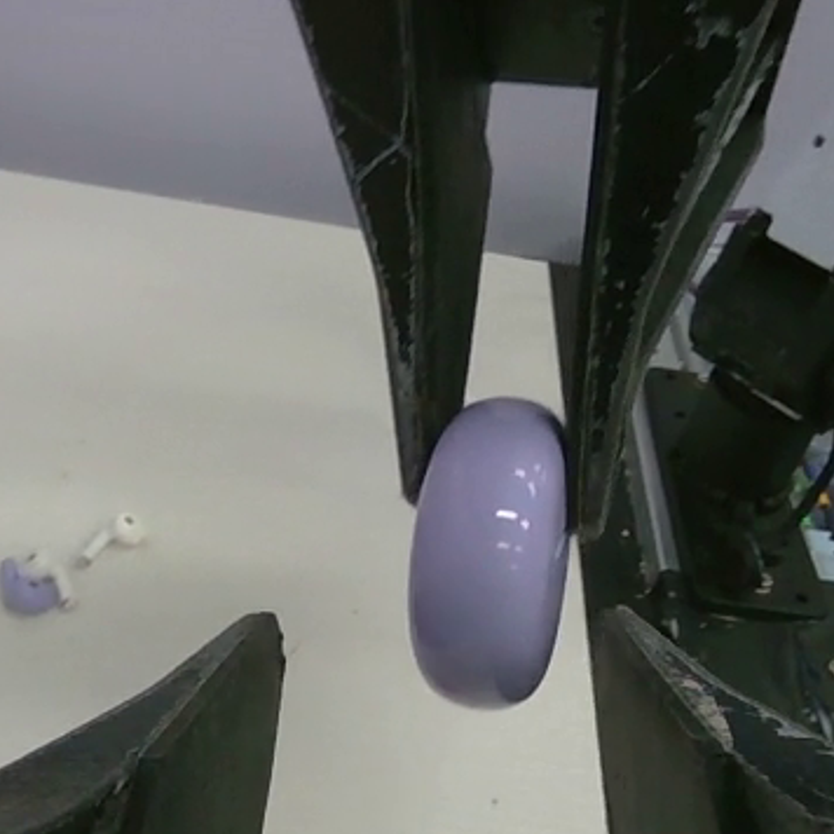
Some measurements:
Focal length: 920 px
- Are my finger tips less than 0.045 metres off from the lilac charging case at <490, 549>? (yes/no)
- yes
